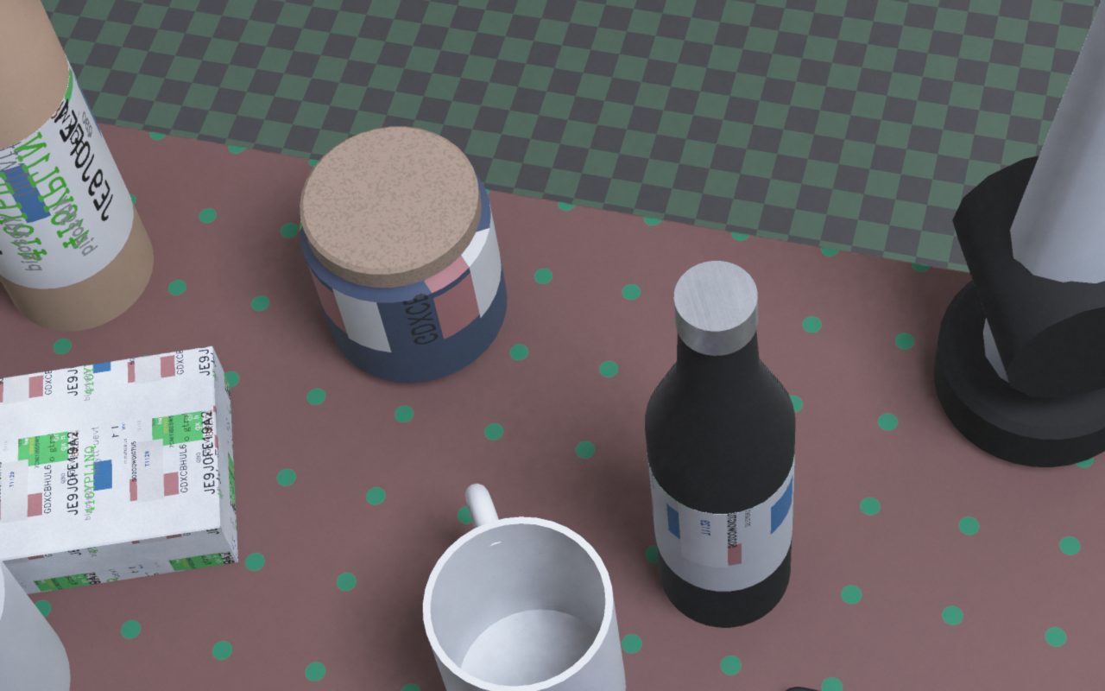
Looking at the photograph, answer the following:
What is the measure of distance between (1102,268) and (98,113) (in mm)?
1256

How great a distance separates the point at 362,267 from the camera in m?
0.907

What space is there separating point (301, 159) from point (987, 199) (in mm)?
374

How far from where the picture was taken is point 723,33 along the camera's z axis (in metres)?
1.872

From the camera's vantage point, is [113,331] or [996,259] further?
[113,331]

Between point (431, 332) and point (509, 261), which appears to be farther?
point (509, 261)

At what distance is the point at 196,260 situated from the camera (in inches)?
40.86

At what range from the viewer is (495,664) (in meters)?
0.905

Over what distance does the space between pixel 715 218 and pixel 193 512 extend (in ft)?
3.017

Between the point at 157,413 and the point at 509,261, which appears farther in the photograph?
the point at 509,261

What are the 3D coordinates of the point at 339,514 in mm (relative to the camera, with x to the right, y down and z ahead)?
(-100, 80, 955)

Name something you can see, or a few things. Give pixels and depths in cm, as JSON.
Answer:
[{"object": "jar", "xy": [403, 254], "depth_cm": 90.9}]

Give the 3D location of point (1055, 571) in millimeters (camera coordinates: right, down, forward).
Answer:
(226, 101, 909)

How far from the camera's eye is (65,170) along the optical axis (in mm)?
928

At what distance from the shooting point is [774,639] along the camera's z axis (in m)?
0.904

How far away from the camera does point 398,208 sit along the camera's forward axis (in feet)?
3.024

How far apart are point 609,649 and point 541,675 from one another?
0.265 feet

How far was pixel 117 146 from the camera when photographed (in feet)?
3.545
